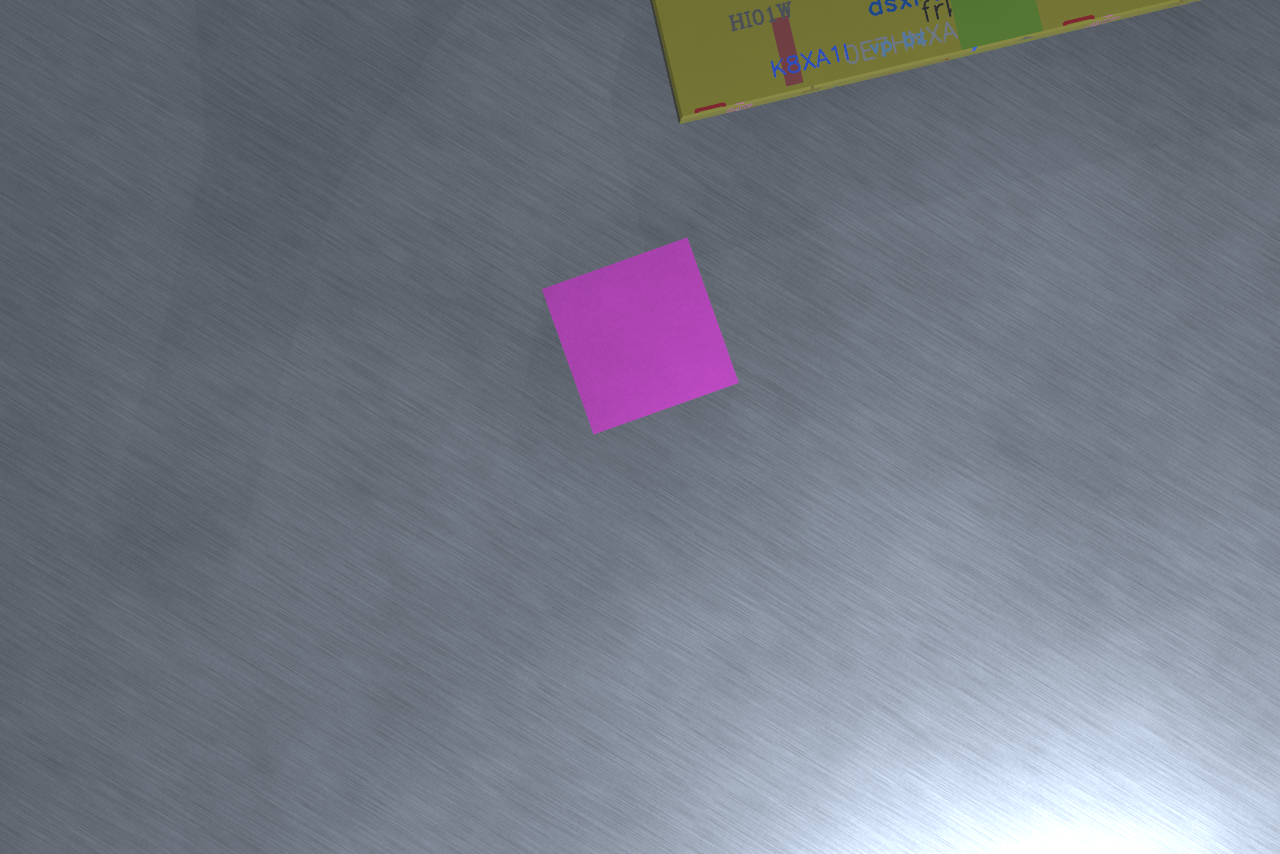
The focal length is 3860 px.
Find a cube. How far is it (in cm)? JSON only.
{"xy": [640, 335], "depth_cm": 103.8}
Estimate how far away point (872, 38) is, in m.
1.043
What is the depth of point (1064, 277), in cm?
107.9
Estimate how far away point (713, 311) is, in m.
1.038
